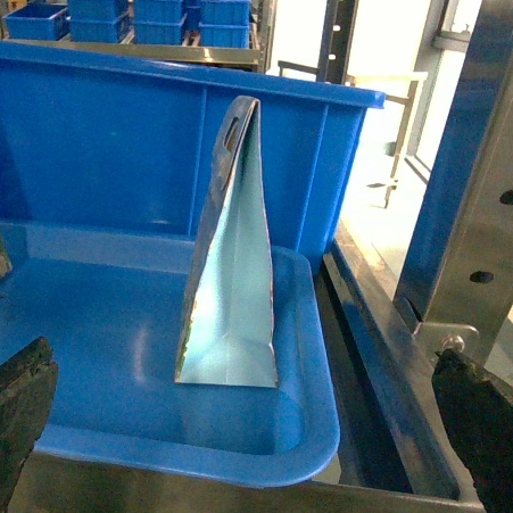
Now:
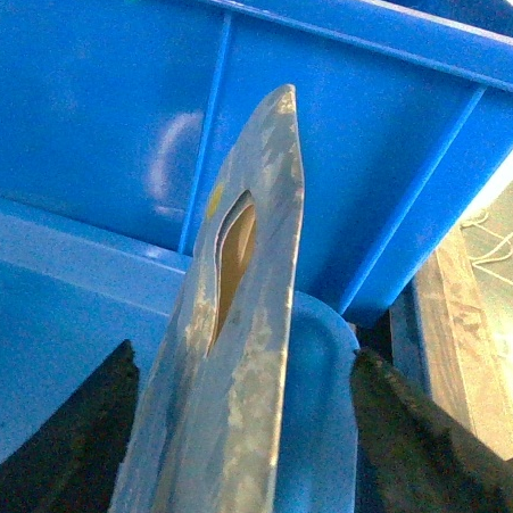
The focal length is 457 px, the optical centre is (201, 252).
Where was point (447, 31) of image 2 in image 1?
[305, 81]
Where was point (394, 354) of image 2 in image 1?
[333, 281]
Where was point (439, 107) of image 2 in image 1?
[313, 118]
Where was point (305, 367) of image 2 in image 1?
[279, 280]
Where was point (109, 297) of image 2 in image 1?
[146, 271]
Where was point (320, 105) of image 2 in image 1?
hidden
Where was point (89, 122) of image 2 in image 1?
[130, 159]
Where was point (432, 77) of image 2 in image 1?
[306, 104]
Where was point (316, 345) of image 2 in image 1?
[283, 267]
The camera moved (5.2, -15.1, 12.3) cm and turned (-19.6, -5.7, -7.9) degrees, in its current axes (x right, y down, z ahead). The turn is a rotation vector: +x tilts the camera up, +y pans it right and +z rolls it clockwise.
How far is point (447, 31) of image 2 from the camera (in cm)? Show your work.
Match in image 1: (305, 81)
Lens distortion: small
Without the rotation = (305, 81) rotated by (19.6, 5.7, 7.9) degrees = (425, -118)
Parallax in y = -118 - 31 = -149 px
Pixels from centre = -118 - 252 = -370 px
Depth = (focal length · move down - pixels from centre · move ahead) / parallax = (457 · (-15.1) - (-370) · 12.3) / (-149) = (-6900.7 - (-4551)) / (-149) = -2349.7 / (-149) = 15.8 cm
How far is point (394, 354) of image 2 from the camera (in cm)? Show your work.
Match in image 1: (333, 281)
Lens distortion: small
Without the rotation = (333, 281) rotated by (19.6, 5.7, 7.9) degrees = (395, 143)
Parallax in y = 143 - 354 = -211 px
Pixels from centre = 143 - 252 = -109 px
Depth = (focal length · move down - pixels from centre · move ahead) / parallax = (457 · (-15.1) - (-109) · 12.3) / (-211) = (-6900.7 - (-1340.7)) / (-211) = -5560 / (-211) = 26.4 cm
